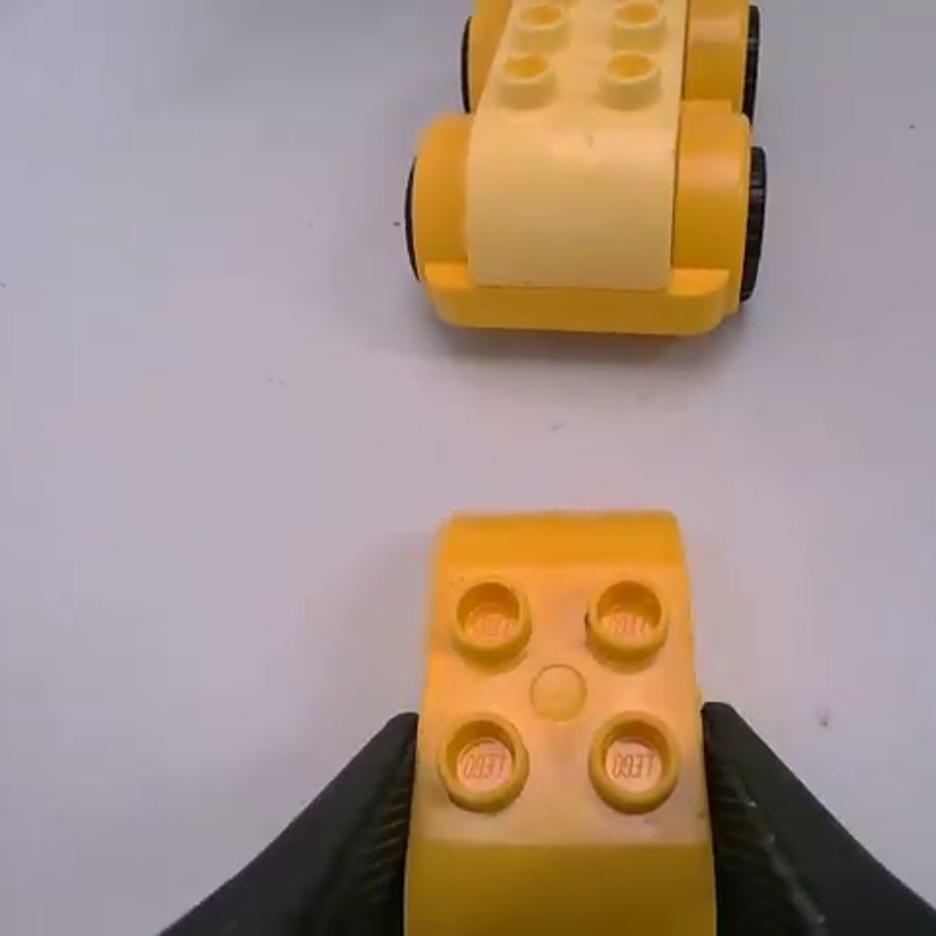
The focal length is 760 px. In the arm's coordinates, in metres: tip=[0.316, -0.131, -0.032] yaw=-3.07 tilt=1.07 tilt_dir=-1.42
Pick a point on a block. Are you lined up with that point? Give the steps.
Block: pixel (560, 687)
Spot straight below the gripper: (562, 751)
Offset right in the picture ≈ 0.001 m
Offset up in the picture ≈ 0.004 m
Picture right, in the arm's axes = (cos(yaw), sin(yaw)) = (cos(-3.07), sin(-3.07)) = (-0.997, -0.072)
Picture up, in the arm's axes = (-sin(yaw), cos(yaw)) = (0.072, -0.997)
Move = offset right × picture right + offset up × picture up = 0.001 × (-0.997, -0.072) + 0.004 × (0.072, -0.997) = (-0.001, -0.004) m
New position = tip + move = (0.316, -0.131) + (-0.001, -0.004) = (0.315, -0.135) m
Length of the move = √((-0.001)² + (-0.004)²) = 0.004 m
Lined up (within 0.02 m)? 0.004 < 0.02, so yes
